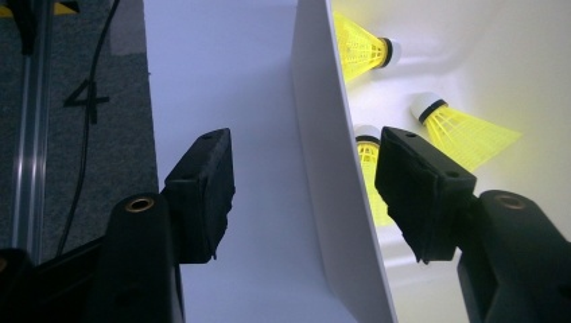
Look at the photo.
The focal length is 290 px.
**distance from camera to the spot at pixel [261, 98]? Report lengths in centimetres.**
That's 27.4 centimeters.

**what is distance between the spot at pixel [142, 244] and the spot at pixel [202, 127]
Report lengths in centimetres.**
Estimated: 21.3 centimeters.

**I need the actual distance from the spot at pixel [140, 279] to the spot at pixel [527, 152], not the on-screen one. Report lengths in centimetres.**
About 28.4 centimeters apart.

**Camera-to-spot at pixel [232, 256] range? Report lengths in centimetres.**
Somewhere near 24.3 centimeters.

